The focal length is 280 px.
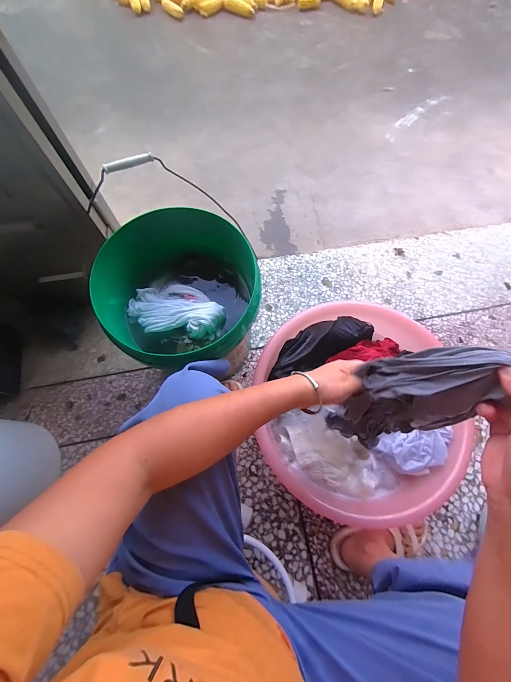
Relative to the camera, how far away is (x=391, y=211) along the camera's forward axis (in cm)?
105.6

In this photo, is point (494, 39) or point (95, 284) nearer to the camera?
point (95, 284)

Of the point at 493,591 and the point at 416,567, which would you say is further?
the point at 416,567

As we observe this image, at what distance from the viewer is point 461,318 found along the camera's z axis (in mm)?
902

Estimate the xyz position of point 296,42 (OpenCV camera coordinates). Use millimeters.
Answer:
(213, -1548, 1453)

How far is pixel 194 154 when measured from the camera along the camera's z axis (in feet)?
3.719

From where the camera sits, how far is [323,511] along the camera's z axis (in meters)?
0.595

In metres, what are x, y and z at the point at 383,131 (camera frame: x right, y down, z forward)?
(0.564, -0.924, 1.238)

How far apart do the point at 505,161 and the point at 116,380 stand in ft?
5.577

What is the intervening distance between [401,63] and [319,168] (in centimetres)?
86.5

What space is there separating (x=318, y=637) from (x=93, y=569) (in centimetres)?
34.8

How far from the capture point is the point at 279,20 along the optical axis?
1.536 m

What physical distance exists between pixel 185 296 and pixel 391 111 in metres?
1.392

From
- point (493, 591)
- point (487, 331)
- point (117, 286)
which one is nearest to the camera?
point (493, 591)

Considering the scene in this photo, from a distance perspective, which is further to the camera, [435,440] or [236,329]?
[435,440]

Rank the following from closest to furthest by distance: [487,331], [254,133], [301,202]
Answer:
[487,331], [301,202], [254,133]

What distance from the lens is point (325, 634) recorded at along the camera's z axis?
0.383 metres

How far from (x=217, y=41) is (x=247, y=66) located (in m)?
0.269

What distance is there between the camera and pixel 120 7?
1585 millimetres

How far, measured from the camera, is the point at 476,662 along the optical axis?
0.729ft

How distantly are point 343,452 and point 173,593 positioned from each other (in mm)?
449

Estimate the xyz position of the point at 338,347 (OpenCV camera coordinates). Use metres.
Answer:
(0.207, 0.016, 0.693)

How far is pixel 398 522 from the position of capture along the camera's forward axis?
0.563 meters
